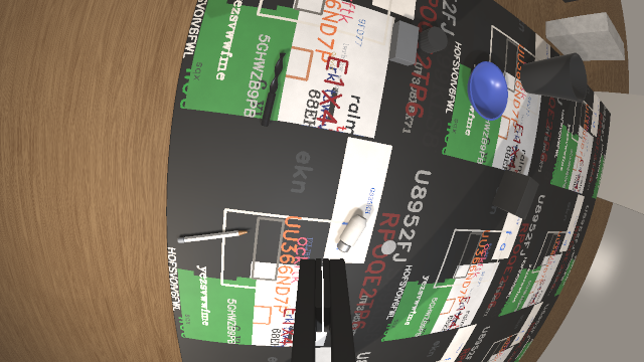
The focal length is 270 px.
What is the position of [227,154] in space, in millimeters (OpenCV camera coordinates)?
(-110, -31, 299)

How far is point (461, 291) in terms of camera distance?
0.446 m

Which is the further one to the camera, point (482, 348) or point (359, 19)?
point (482, 348)

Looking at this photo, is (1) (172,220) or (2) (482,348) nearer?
(1) (172,220)

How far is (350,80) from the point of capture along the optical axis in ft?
1.012

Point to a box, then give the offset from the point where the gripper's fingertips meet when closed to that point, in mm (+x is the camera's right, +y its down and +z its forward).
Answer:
(515,193), offset (322, -19, 250)

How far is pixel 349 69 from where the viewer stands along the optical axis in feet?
1.001

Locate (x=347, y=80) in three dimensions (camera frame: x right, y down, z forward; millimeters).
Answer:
(31, -121, 308)

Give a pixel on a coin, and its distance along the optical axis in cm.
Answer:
(388,246), 37.5 cm

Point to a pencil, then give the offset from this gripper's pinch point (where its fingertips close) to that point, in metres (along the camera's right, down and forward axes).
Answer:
(211, 236), offset (-0.138, 0.030, 0.197)

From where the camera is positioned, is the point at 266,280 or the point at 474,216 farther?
the point at 474,216

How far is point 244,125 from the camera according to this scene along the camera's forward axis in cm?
29.5

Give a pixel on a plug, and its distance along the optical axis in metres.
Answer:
(351, 232), 0.334 metres

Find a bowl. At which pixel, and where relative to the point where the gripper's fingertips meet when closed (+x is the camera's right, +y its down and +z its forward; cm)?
(488, 91), offset (26.3, -18.3, 23.7)

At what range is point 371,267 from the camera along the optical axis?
380 millimetres

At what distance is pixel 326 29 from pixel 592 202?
93.2 cm

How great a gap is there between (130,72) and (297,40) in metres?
1.044

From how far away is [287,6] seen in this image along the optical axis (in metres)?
0.270

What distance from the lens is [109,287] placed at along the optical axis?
3.498 ft

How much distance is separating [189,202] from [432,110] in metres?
0.342

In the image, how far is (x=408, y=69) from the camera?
320 mm

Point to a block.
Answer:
[404, 43]

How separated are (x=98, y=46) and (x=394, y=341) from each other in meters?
1.526
